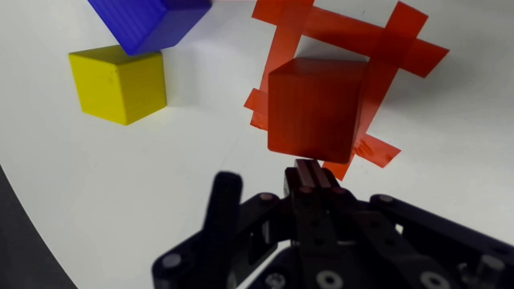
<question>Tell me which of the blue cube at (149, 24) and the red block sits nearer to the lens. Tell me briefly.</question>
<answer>Going with the red block.</answer>
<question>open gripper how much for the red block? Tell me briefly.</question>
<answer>Just about 4.9 cm.</answer>
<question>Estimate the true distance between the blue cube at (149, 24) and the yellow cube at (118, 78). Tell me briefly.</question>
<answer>Somewhere around 5.3 cm.</answer>
